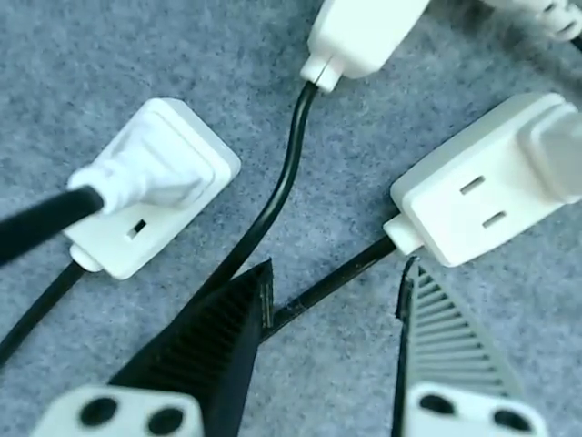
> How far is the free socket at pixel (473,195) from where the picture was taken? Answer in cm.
11 centimetres
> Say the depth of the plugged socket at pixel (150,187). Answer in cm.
8 centimetres
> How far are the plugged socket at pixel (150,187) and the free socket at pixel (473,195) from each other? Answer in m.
0.08 metres
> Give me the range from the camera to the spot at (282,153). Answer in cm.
12 centimetres
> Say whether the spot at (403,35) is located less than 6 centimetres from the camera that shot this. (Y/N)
N
